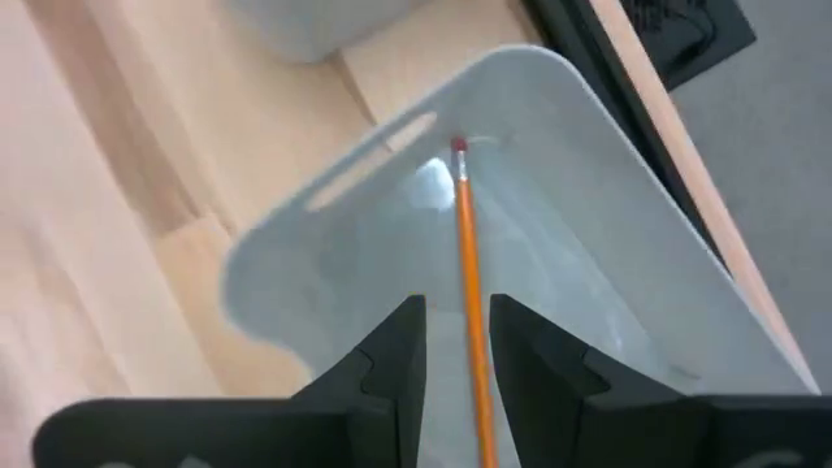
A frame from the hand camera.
If the robot was trying to centre the pale grey bin located at (593, 251), did its aim overshoot to the right? -> no
If someone blew on the pale grey bin located at (593, 251) from the side facing away from the middle of the photo, which way would it drift in the image, left or right? -> left
